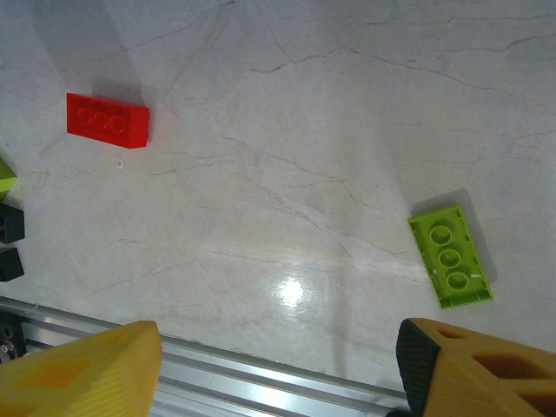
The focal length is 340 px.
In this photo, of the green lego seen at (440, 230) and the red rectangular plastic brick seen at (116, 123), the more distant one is the red rectangular plastic brick.
